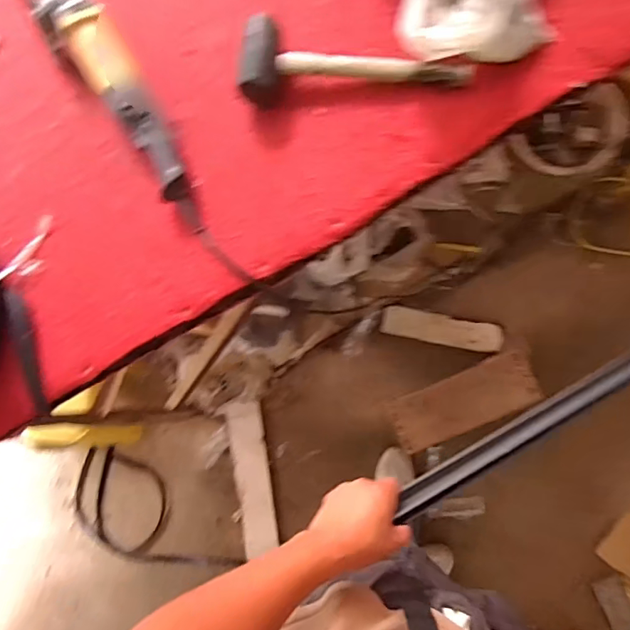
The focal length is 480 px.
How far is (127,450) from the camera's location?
5.047ft

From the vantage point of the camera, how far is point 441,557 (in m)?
1.260

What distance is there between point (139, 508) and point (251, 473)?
0.399 metres

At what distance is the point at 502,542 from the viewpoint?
4.298 ft

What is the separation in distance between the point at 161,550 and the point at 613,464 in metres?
1.380

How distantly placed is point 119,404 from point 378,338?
825mm

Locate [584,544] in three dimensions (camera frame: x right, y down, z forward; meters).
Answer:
(0.766, 0.650, 1.253)

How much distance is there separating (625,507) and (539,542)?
0.253 m

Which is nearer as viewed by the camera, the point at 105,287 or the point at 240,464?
the point at 105,287

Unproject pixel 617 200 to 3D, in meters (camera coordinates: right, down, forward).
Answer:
(0.846, -0.312, 1.345)

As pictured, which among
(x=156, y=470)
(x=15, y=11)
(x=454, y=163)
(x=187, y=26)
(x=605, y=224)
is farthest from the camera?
(x=156, y=470)

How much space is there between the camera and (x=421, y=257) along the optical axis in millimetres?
1231

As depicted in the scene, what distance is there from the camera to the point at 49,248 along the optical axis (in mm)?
756

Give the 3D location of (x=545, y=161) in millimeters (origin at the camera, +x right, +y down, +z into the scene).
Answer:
(578, -373, 1223)

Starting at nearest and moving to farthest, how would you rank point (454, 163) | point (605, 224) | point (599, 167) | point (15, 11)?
point (454, 163) < point (15, 11) < point (599, 167) < point (605, 224)

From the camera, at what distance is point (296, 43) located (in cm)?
74.7

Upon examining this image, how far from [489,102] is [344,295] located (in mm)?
652

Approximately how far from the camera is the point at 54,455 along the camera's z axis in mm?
1537

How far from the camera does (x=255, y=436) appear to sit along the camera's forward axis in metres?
1.453

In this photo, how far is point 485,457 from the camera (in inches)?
24.68

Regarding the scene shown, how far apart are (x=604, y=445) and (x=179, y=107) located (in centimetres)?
128.9

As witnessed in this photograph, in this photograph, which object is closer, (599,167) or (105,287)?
(105,287)

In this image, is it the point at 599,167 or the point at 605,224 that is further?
the point at 605,224
